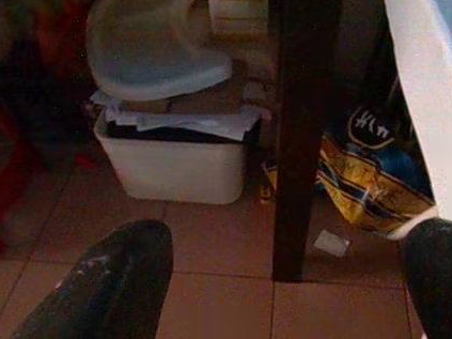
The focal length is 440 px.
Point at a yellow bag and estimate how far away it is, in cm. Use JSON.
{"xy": [371, 176], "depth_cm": 83.0}
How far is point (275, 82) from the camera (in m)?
0.95
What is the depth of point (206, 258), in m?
0.93
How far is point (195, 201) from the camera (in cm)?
103.5
